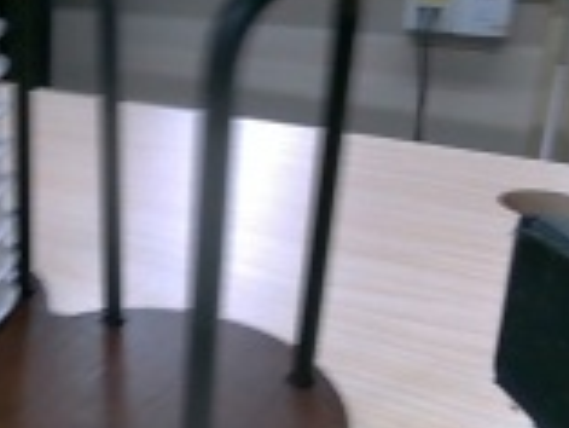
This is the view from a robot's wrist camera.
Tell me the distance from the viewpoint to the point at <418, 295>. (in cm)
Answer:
about 31.1 centimetres
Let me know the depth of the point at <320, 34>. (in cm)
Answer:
about 154.5 centimetres
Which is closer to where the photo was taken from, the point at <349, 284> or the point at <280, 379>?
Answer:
the point at <280, 379>
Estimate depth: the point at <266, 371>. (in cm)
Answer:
about 22.7 centimetres
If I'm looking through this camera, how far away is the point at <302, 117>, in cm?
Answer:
about 159.9 centimetres
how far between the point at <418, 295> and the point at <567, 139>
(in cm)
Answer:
about 122.2 centimetres
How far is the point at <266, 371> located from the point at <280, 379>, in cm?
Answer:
about 0.5 centimetres
